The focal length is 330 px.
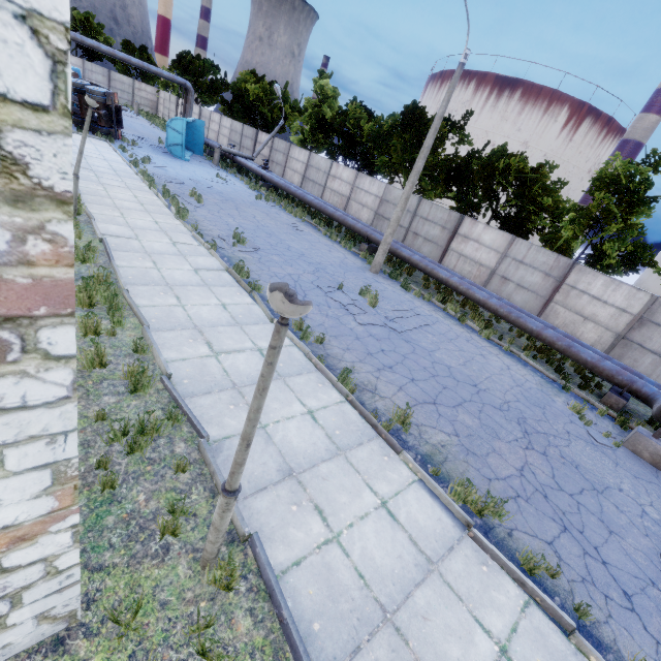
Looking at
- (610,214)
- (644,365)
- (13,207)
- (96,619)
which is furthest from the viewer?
(610,214)

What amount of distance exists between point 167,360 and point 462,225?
54.2 feet

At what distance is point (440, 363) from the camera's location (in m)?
9.91

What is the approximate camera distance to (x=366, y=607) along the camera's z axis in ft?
12.3

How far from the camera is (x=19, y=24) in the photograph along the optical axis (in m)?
0.98

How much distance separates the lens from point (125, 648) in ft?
9.41

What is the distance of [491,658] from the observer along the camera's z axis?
3734mm

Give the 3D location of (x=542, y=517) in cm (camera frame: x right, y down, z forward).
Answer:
(377, 333, 587)

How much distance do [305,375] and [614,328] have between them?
13544 millimetres

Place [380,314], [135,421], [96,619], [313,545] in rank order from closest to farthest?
[96,619] → [313,545] → [135,421] → [380,314]

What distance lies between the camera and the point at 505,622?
412cm

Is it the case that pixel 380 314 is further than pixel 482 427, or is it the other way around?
pixel 380 314

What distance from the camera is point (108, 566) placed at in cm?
330

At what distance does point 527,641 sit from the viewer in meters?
4.01

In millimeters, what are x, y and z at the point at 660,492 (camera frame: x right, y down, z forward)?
(7886, 3863, 7898)

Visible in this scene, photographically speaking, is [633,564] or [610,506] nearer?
[633,564]

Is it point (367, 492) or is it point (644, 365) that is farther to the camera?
point (644, 365)

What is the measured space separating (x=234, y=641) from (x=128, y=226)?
11451 millimetres

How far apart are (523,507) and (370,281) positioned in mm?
10386

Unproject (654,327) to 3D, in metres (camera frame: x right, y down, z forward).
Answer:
(12.31, -0.10, 12.57)

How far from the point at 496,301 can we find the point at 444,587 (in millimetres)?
12038

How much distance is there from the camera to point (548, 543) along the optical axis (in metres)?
5.42

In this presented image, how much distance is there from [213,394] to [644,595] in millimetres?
7632
